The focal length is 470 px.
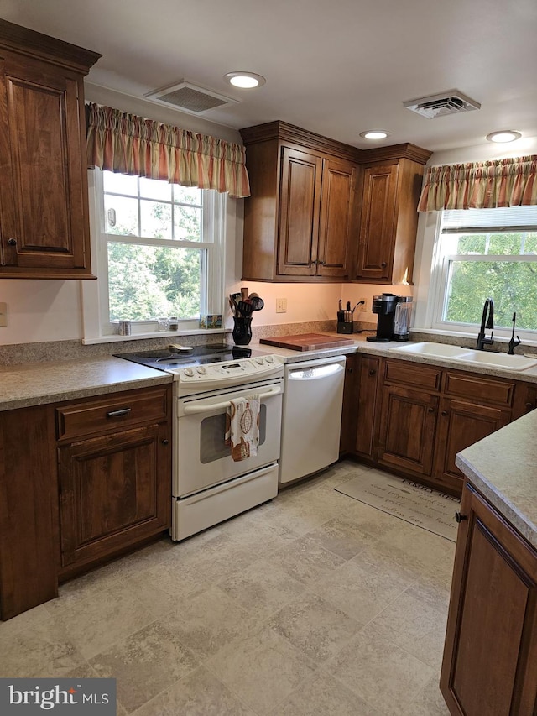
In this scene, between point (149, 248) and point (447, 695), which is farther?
point (149, 248)

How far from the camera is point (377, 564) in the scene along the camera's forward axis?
2.45 m

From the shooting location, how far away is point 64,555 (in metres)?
2.12

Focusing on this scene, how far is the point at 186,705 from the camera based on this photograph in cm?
163

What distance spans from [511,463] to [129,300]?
7.40ft

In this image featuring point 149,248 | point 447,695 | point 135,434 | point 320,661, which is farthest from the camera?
point 149,248

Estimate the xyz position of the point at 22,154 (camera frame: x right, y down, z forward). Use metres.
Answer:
(-1.06, -0.88, 2.05)

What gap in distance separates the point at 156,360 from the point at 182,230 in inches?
38.2

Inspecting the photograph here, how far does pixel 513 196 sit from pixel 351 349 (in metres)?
1.49

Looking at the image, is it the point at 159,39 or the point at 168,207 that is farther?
the point at 168,207

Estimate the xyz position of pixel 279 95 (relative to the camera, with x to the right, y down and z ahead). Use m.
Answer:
(0.06, -1.43, 2.59)

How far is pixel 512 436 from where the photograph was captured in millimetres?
1669

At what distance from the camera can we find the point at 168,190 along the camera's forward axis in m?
3.00

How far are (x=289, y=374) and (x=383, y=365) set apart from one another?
807mm

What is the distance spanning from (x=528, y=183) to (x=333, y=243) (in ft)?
4.44

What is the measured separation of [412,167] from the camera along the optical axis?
11.9 ft

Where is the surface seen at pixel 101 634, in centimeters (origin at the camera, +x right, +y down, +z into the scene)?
(-67, 112, 192)

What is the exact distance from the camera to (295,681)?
1.75m

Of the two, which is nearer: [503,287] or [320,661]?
[320,661]

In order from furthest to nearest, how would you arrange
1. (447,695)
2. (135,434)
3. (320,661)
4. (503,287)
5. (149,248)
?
(503,287)
(149,248)
(135,434)
(320,661)
(447,695)

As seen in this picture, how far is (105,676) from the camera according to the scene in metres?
1.73

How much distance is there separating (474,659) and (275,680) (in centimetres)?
76

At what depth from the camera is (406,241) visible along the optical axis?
147 inches
